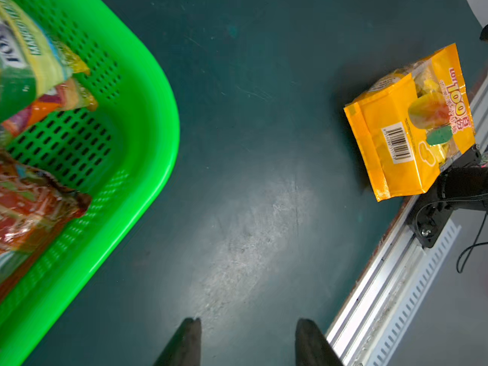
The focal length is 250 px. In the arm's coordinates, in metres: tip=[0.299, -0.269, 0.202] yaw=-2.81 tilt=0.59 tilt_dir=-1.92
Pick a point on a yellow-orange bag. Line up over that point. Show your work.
Yellow-orange bag: at (400, 128)
Where the gripper would land: (181, 239)
Error right in the image ≈ 0.239 m
Error up in the image ≈ 0.113 m
Image right, in the arm's axes = (cos(yaw), sin(yaw)) = (cos(-2.81), sin(-2.81)) = (-0.946, -0.326)
Image up, in the arm's axes = (-sin(yaw), cos(yaw)) = (0.326, -0.946)
Move = error right · image right + error up · image up = 0.239 · (-0.946, -0.326) + 0.113 · (0.326, -0.946) = (-0.189, -0.185) m
Goal = tip + move = (0.299, -0.269) + (-0.189, -0.185) = (0.110, -0.454) m
Distance to move = √((-0.189)² + (-0.185)²) = 0.264 m
Already lined up (within 0.02 m)? 0.264 ≥ 0.02, so no
